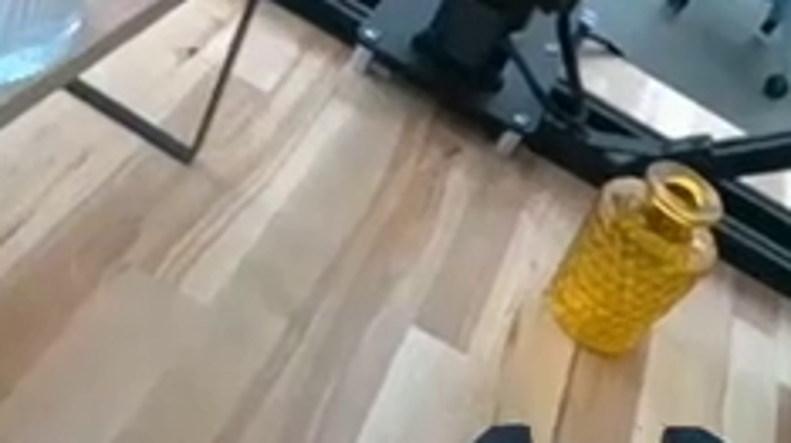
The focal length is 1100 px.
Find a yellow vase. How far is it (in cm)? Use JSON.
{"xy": [633, 265], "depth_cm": 58.1}
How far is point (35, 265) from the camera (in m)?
0.477
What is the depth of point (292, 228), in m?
0.569
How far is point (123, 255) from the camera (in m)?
0.504
